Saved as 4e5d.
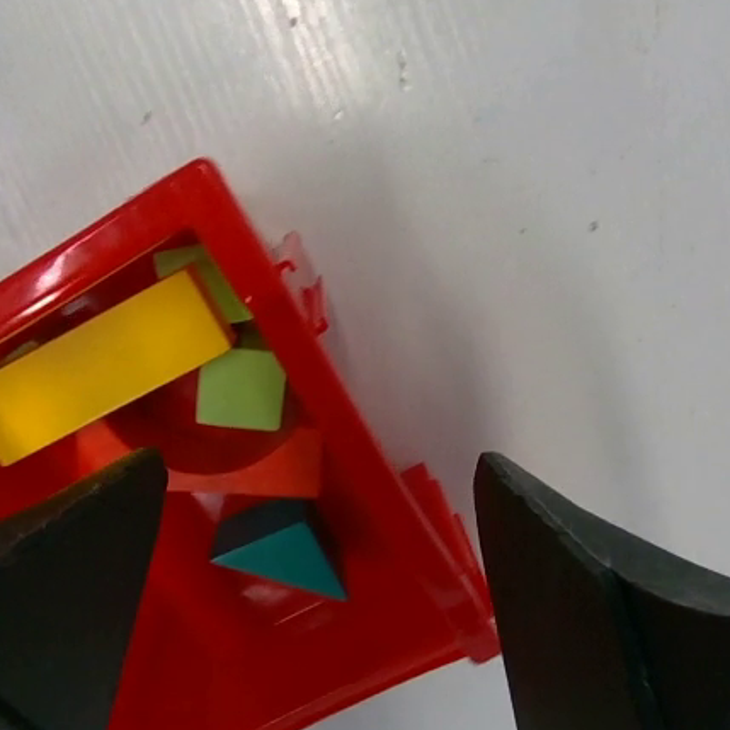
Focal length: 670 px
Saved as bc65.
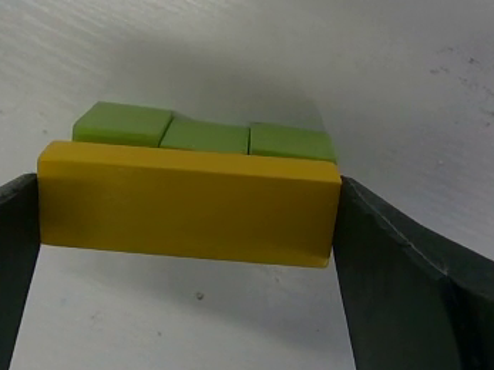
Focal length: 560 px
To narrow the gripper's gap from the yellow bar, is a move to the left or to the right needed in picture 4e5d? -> left
